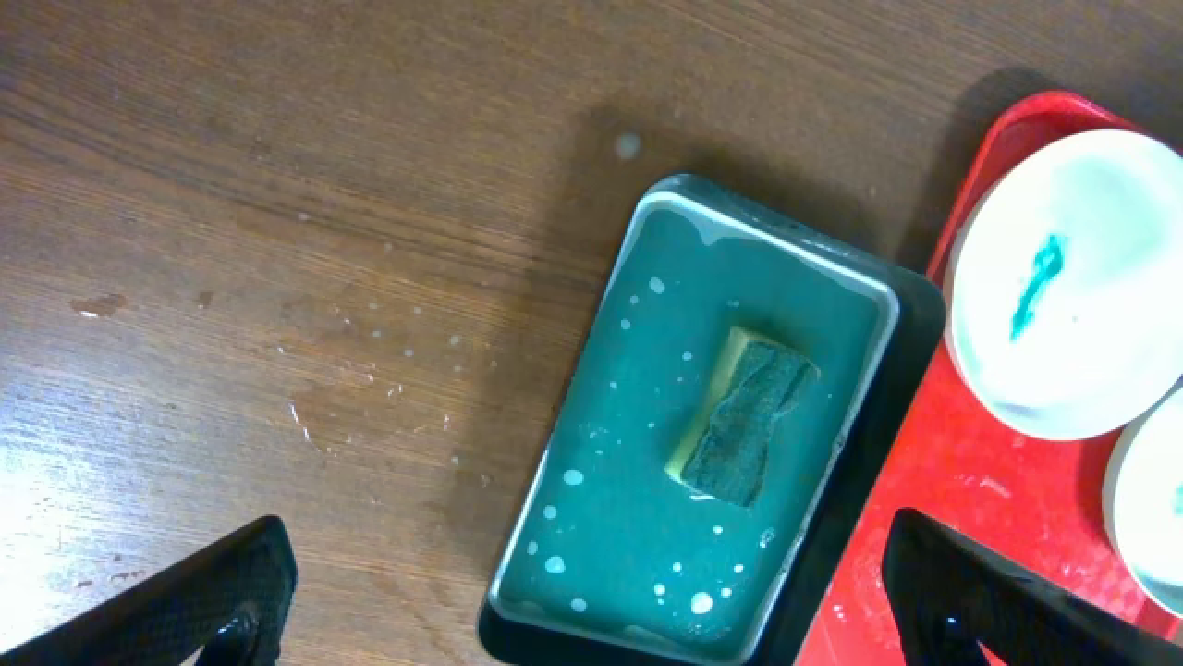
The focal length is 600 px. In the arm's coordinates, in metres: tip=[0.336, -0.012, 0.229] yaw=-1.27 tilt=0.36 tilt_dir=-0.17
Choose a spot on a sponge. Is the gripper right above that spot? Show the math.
Sponge: pixel (751, 417)
Going straight down, the gripper lands at: (518, 335)
Error right in the picture ≈ 0.132 m
Error up in the picture ≈ -0.047 m
Picture right, in the arm's axes = (cos(yaw), sin(yaw)) = (cos(-1.27), sin(-1.27)) = (0.296, -0.955)
Picture up, in the arm's axes = (-sin(yaw), cos(yaw)) = (0.955, 0.296)
Move = error right × picture right + error up × picture up = 0.132 × (0.296, -0.955) + (-0.047) × (0.955, 0.296) = (-0.006, -0.140) m
Target = tip + move = (0.336, -0.012) + (-0.006, -0.140) = (0.330, -0.152) m
Distance to move = √((-0.006)² + (-0.140)²) = 0.140 m
Lined up (within 0.02 m)? 0.140 ≥ 0.02, so no
